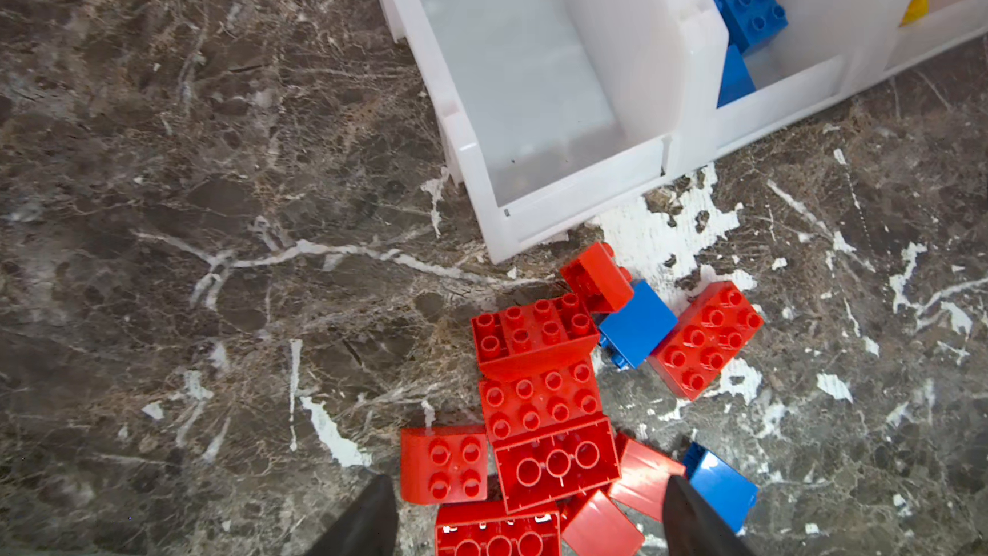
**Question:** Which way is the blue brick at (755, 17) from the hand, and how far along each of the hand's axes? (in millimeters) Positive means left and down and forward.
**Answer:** (-139, -115, +214)

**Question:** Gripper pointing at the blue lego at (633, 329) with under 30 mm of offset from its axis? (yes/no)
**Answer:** No.

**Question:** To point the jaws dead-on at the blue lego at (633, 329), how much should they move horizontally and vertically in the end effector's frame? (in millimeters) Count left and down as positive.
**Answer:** (-60, +35)

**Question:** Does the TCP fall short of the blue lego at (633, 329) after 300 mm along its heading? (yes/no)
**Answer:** No.

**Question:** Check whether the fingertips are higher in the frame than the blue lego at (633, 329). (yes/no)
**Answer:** No.

